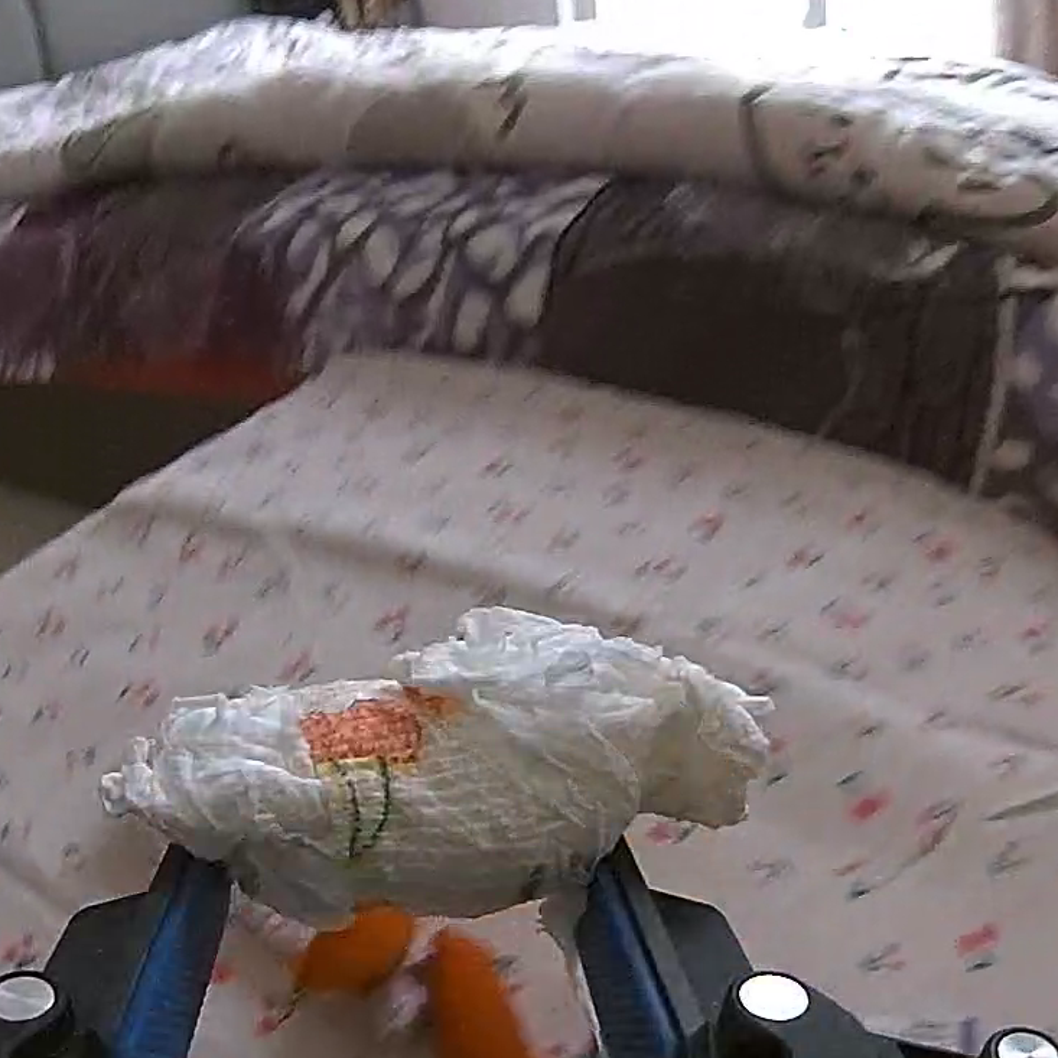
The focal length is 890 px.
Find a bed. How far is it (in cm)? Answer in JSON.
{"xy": [547, 246], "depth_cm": 49.6}
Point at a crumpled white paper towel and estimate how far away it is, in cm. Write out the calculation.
Location: (446, 780)
Endpoints: (405, 652), (486, 915)
Size in the image = √((486 - 405)² + (915 - 652)²) = 275 px
True size ≈ 3.3 cm
Depth = focal length · true size / size in the image = 890 · 3.3 / 275 = 10.7 cm
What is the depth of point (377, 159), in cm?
63.4
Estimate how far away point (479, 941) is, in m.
0.247
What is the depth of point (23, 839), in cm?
29.6
